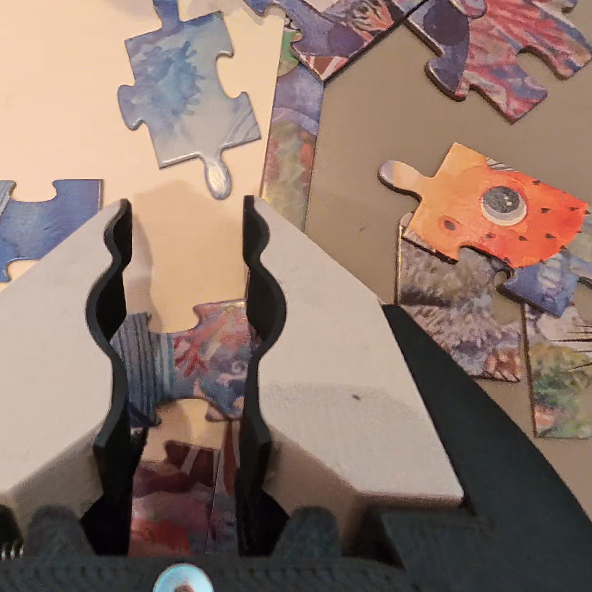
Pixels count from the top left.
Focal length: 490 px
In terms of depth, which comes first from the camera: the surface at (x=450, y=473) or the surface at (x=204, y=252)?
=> surface at (x=450, y=473)
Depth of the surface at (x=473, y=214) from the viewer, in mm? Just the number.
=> 159
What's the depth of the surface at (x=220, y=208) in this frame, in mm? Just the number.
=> 153
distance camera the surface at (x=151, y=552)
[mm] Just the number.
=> 144
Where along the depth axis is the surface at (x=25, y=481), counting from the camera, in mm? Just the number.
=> 59
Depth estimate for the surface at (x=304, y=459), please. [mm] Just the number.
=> 70
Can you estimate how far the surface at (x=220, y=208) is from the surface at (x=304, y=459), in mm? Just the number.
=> 99
